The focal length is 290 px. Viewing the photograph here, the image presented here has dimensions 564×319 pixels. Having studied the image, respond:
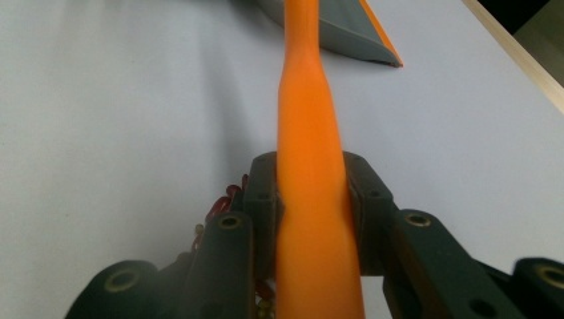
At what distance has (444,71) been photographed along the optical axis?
28.3 cm

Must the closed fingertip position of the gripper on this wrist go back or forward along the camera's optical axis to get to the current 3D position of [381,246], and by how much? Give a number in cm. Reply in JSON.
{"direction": "back", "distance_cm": 3.6}

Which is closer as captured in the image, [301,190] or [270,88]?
[301,190]

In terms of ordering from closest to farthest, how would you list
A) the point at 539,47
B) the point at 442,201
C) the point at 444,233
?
the point at 444,233, the point at 442,201, the point at 539,47

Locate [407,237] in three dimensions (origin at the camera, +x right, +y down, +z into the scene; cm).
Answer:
(2.8, 1.7, 6.3)

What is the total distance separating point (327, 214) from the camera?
0.252 ft

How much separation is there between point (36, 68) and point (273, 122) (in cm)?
14.6

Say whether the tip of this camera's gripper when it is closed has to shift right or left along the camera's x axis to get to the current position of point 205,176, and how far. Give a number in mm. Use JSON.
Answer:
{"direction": "left", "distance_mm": 50}

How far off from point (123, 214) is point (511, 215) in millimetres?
236

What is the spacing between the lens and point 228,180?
15.8 centimetres

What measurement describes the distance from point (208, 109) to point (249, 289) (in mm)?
151

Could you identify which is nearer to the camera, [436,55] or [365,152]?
[365,152]

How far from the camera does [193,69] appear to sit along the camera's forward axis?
20.3 centimetres

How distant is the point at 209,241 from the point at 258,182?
1.03 inches

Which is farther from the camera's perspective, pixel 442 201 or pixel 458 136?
pixel 458 136

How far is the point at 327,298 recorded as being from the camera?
6.6 cm

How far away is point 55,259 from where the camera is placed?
119 millimetres

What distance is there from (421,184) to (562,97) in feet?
1.019

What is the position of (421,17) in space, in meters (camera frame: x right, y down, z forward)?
(0.166, -0.168, 0.342)

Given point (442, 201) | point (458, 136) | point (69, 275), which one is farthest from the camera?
point (458, 136)

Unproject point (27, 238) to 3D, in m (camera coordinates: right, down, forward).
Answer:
(-0.107, 0.034, 0.121)

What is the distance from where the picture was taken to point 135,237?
0.429ft

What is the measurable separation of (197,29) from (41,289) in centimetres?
19.6

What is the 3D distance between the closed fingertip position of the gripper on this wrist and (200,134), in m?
0.085

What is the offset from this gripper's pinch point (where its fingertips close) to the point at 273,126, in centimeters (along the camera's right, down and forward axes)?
(-1.4, -2.7, 7.7)

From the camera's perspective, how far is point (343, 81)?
235 mm

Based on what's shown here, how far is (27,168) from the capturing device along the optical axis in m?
0.137
